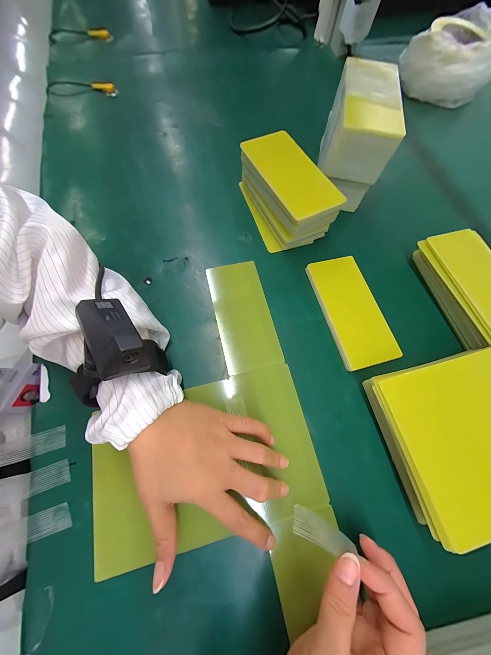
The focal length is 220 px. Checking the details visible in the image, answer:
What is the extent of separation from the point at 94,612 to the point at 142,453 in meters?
0.13

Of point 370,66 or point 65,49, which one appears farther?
point 65,49

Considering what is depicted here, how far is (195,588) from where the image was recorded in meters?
0.18

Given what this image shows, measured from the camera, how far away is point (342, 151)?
262 millimetres

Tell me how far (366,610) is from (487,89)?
0.87m

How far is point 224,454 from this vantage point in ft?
0.63

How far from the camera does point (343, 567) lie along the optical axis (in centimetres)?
15.0

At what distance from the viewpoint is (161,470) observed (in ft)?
0.58

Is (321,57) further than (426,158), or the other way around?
(321,57)

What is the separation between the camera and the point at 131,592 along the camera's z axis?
179 mm

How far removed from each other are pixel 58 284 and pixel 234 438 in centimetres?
19.3

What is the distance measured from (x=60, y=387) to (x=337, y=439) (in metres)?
0.29

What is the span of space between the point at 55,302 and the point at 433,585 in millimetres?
402

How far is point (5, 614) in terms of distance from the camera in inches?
11.58

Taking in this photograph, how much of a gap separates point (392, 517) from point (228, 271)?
31.2 centimetres

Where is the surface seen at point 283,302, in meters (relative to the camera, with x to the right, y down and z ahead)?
(0.049, -0.032, 0.281)

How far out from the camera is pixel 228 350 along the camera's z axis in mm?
253

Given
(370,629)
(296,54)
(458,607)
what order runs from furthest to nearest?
(296,54) > (458,607) > (370,629)

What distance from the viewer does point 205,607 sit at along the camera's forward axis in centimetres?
18.1

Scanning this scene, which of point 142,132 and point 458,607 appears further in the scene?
point 142,132

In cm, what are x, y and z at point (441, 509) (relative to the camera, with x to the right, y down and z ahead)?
(16.7, 15.5, 18.7)

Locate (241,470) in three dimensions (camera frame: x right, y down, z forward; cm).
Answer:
(-0.3, 12.1, 18.5)

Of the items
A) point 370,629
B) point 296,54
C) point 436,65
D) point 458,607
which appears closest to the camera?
point 370,629
